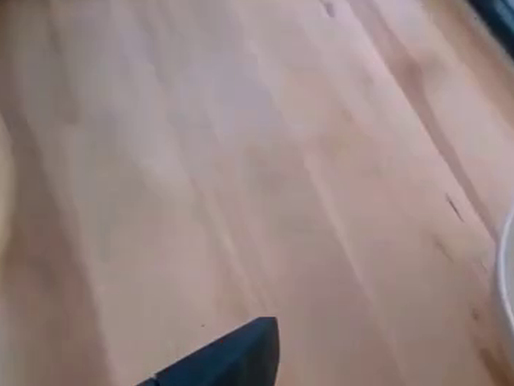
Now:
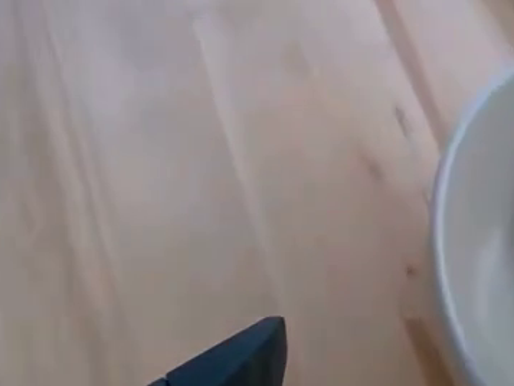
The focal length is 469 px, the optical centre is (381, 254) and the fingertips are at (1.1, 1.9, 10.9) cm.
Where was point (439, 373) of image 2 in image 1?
out of view
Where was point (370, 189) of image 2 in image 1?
[437, 258]
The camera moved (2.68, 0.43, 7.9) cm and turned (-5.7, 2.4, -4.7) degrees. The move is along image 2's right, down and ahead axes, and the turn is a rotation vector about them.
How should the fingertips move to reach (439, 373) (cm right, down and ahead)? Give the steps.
Match in image 1: out of view, so can't triangulate
Depth by eye: about 17.2 cm
Right of the camera = (x - centre x) * depth / focal length = (439 - 381) * 17.2 / 469 = 2.1 cm
Down from the camera = (y - centre y) * depth / focal length = (373 - 254) * 17.2 / 469 = 4.4 cm
From the fingertips = (right, down, depth) - fingertips = (2.1, 4.4, 17.2) - (1.1, 1.9, 10.9) = (1.0, 2.5, 6.3) cm
Is that point where the fingertips would close? no
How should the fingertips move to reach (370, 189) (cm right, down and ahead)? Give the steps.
Match in image 1: (437, 258)
Lens distortion: small
With the camera's turn undone = (437, 258) rotated by (5.7, -2.4, 4.7) degrees = (419, 215)
Parallax in x = 419 - 370 = 49 px
Pixels from centre = 419 - 381 = 38 px
Depth = (focal length * move right - pixels from centre * move ahead) / parallax = (469 * 2.68 - 38 * 7.9) / 49 = (1256.92 - 300.2) / 49 = 956.72 / 49 = 19.5 cm
Right of the camera = (x - centre x) * depth / focal length = (370 - 381) * 19.5 / 469 = -0.5 cm
Down from the camera = (y - centre y) * depth / focal length = (189 - 254) * 19.5 / 469 = -2.7 cm
From the fingertips = (right, down, depth) - fingertips = (-0.5, -2.7, 19.5) - (1.1, 1.9, 10.9) = (-1.6, -4.6, 8.6) cm
Is that point where the fingertips would close? no
